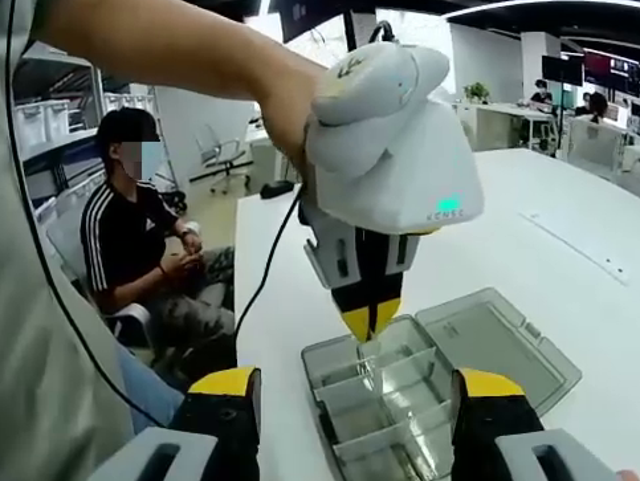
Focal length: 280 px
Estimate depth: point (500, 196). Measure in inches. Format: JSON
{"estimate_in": 22.6}

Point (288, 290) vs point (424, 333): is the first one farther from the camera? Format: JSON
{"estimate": true}

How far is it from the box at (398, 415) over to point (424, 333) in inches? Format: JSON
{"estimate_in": 3.3}

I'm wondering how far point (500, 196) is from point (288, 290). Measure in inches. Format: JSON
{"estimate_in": 21.4}

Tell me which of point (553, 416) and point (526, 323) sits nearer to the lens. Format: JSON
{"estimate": "point (553, 416)"}

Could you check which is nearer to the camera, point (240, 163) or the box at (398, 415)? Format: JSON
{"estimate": "box at (398, 415)"}

